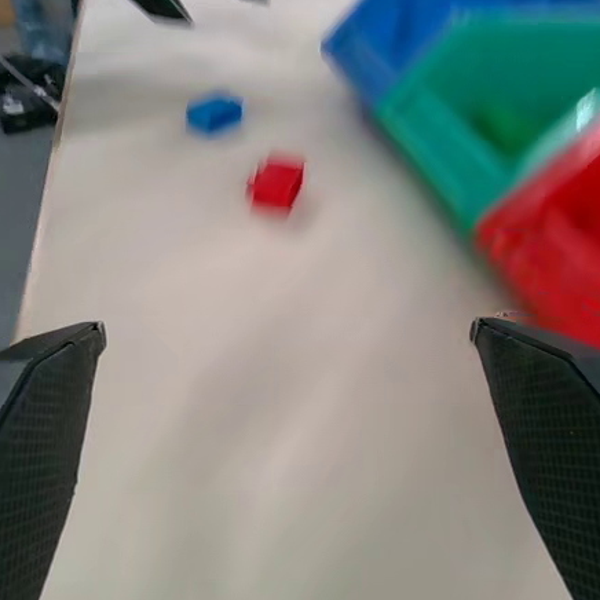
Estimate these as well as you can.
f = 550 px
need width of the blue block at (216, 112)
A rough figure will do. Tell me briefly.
Roughly 2 cm.

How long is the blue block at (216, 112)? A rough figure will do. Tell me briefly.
Looks like 4 cm.

